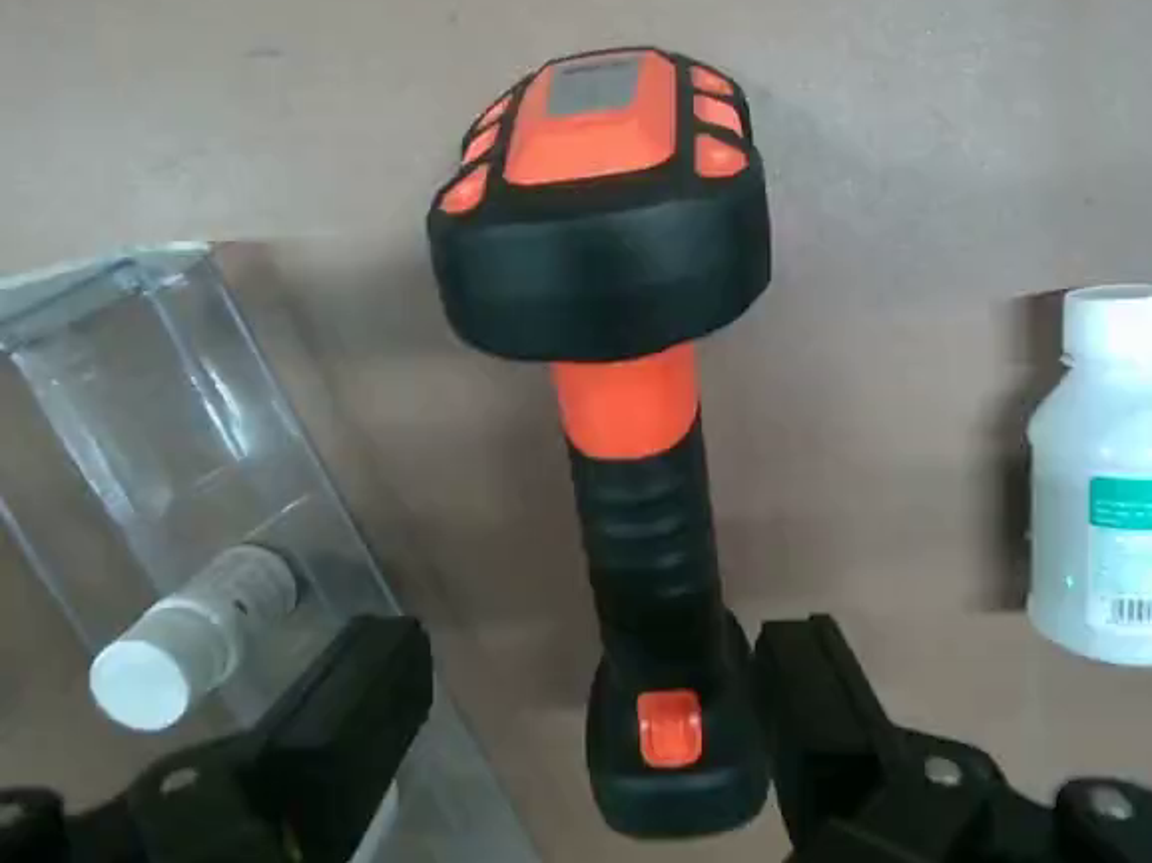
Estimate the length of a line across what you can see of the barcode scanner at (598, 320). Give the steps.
Real span: about 18.7 cm
Edge pixels: (598, 52), (598, 806)
Span in pixels = 806 - 52 = 754 px
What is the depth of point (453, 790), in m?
0.274
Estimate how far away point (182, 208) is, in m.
0.231
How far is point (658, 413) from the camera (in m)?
0.163
